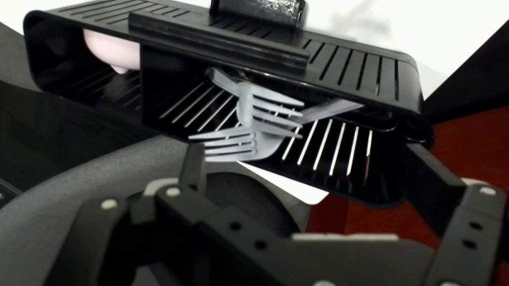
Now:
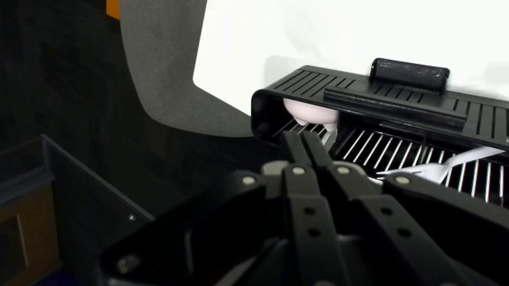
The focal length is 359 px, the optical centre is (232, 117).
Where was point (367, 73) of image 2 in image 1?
[209, 4]
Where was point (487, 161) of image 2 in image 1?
[341, 120]
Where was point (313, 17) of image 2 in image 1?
out of view
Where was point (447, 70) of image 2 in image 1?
[302, 1]
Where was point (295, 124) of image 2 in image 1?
[113, 73]
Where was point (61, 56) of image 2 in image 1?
out of view
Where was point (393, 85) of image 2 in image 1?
[237, 20]
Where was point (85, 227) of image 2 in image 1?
out of view
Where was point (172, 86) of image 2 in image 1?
[16, 34]
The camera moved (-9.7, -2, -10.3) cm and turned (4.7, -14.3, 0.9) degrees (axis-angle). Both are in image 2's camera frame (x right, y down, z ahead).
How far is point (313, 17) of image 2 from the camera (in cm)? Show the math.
Match in image 1: out of view, so can't triangulate
Depth by eye ≈ 42.8 cm
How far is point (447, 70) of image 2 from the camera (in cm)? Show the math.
Match in image 1: (302, 1)
Lens distortion: small
With the camera's turn undone = (302, 1) rotated by (-4.7, 14.3, -0.9) degrees = (397, 23)
Parallax in x = 397 − 447 = -50 px
Pixels from centre = 397 − 232 = 165 px
Depth = (focal length × move right − pixels from centre × move ahead) ÷ parallax = (359 × (-9.7) − 165 × (-10.3)) ÷ (-50) = (-3482.3 − (-1699.5)) ÷ (-50) = -1782.8 ÷ (-50) = 35.7 cm
